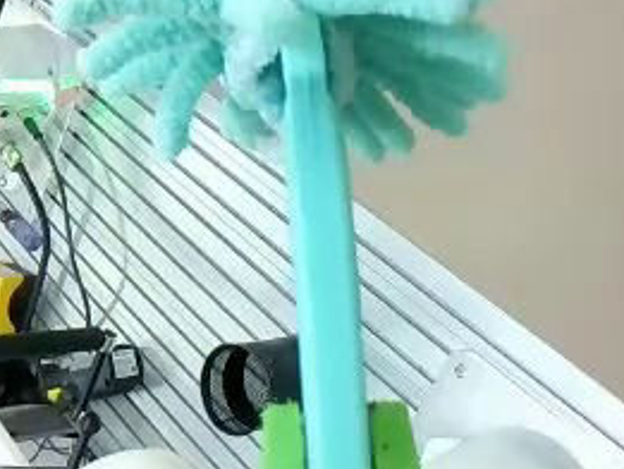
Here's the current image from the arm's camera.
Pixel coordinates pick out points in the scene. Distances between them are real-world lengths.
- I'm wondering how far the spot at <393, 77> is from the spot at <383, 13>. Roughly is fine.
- 2 cm
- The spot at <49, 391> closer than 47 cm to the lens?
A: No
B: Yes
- A
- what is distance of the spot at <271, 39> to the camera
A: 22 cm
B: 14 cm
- B
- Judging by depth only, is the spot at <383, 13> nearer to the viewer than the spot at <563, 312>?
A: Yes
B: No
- A
